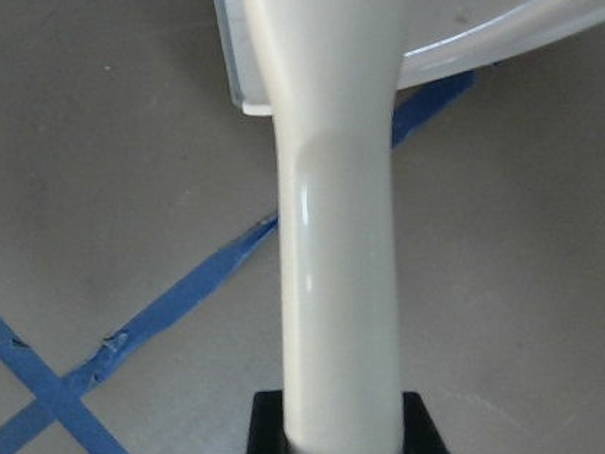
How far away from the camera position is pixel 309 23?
12.9 centimetres

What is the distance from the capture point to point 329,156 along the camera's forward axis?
129mm

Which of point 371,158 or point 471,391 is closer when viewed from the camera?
point 371,158

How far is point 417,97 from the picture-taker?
22.1 centimetres

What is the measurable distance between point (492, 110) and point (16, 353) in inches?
7.01

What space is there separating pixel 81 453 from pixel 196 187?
0.327ft

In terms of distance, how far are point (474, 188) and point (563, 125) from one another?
37 mm

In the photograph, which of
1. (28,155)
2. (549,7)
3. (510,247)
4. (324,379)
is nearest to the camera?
(324,379)

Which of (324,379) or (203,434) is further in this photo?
(203,434)

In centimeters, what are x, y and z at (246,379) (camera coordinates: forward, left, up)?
(23.2, 1.9, -5.2)

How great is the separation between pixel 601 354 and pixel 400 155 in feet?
0.34

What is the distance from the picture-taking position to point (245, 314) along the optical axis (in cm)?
22.8

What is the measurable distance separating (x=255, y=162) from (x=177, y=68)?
1.54 inches

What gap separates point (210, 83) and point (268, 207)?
4.5cm

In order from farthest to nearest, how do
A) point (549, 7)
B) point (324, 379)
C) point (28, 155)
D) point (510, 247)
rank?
point (510, 247) > point (28, 155) > point (549, 7) > point (324, 379)

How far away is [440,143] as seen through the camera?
0.734ft

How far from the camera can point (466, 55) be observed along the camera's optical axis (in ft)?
0.70

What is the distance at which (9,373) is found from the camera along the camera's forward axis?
0.22 m

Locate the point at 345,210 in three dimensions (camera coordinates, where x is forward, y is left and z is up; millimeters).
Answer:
(129, -8, 3)

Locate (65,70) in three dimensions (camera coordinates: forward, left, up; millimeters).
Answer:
(208, 75, 50)

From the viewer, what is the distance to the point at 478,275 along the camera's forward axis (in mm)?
233

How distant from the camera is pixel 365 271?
0.422ft

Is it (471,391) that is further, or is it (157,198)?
(471,391)
